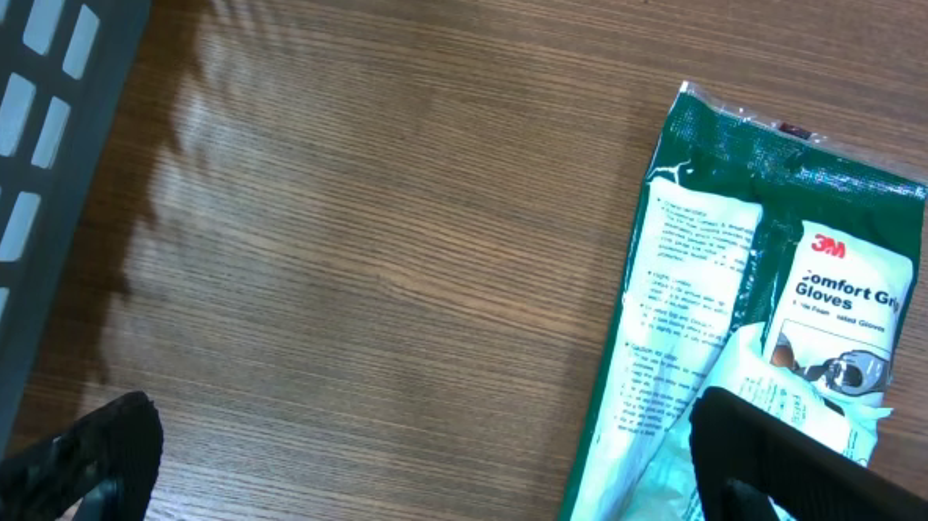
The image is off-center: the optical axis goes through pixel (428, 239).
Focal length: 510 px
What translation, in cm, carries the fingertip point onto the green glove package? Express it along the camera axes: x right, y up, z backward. 16.1, 3.0, -13.6
